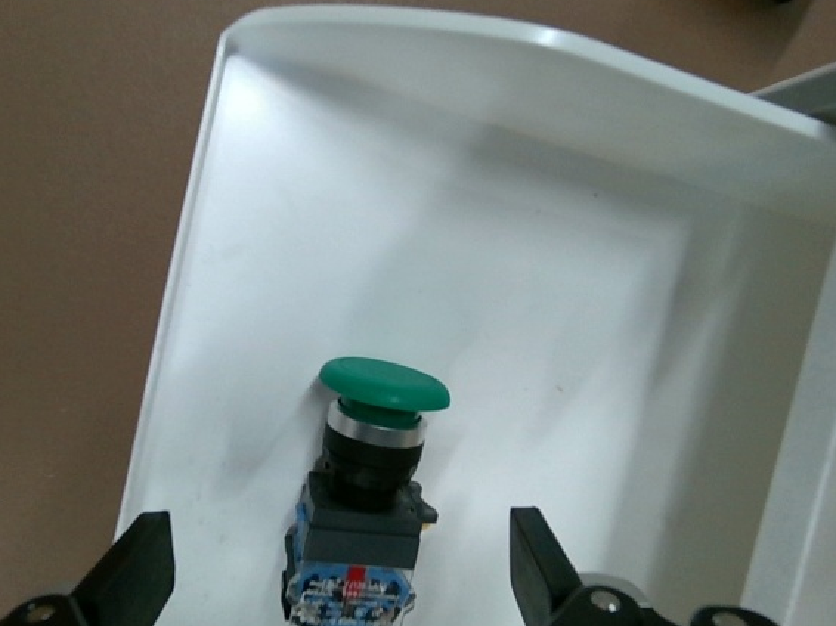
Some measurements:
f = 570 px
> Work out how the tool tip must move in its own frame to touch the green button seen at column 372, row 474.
right by 0.9cm / up by 1.4cm / back by 0.2cm
